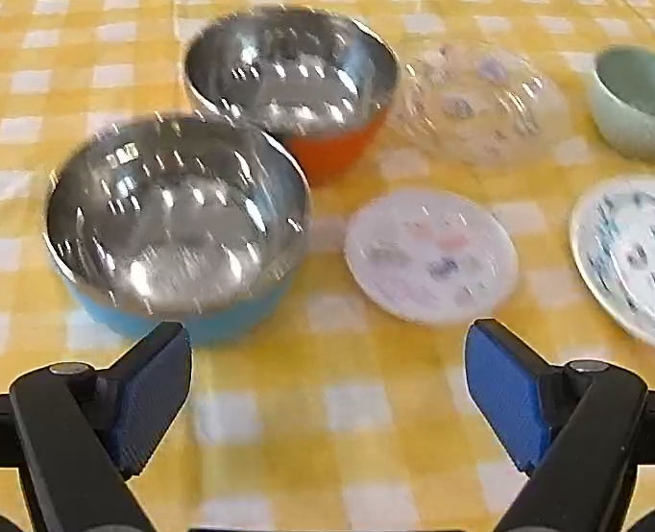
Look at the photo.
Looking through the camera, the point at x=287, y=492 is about 31.7 centimeters away.
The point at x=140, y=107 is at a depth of 47.7 centimeters.
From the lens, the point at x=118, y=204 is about 35.4 centimeters away.
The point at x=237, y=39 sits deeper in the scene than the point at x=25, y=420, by 34.9 centimeters.
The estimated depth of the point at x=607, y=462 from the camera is 7.8 centimeters.
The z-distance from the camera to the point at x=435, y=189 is 45.3 centimeters.
